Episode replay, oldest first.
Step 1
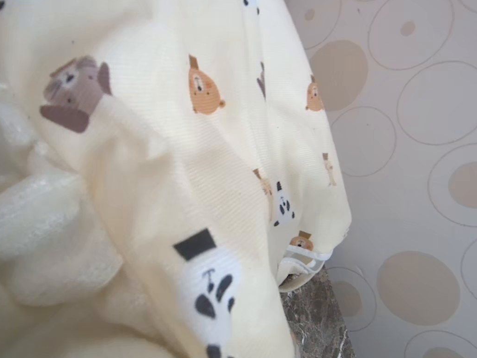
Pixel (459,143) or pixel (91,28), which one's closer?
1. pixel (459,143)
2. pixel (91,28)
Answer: 2
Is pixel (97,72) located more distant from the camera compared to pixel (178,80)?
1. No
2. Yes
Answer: 1
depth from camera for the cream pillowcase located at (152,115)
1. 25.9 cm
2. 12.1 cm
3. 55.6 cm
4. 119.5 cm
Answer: 2
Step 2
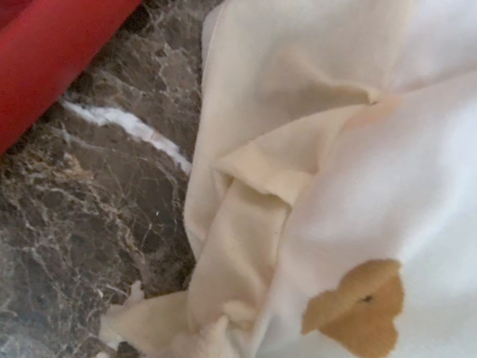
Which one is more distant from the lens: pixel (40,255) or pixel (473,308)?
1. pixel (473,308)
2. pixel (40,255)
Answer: 2
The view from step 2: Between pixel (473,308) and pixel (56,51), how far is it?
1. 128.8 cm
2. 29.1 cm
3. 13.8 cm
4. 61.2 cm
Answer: 3
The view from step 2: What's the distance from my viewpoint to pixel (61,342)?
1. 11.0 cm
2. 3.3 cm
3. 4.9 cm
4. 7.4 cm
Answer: 1
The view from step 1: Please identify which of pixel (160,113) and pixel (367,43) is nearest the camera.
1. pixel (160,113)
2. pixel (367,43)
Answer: 1
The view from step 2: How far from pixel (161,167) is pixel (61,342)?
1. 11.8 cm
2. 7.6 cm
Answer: 2
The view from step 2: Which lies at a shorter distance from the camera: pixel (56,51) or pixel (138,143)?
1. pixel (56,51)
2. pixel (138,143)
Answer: 1
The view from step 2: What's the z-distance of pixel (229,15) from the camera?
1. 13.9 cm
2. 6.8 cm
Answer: 1
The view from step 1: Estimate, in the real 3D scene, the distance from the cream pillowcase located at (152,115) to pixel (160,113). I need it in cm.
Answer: 0.5 cm
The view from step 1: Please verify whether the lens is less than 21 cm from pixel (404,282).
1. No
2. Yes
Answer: 1
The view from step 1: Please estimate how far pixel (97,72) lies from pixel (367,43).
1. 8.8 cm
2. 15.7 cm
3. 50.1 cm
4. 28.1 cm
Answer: 3
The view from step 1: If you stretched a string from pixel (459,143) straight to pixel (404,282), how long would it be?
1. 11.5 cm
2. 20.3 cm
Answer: 2
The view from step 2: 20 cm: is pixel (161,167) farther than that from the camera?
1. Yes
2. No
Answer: 2
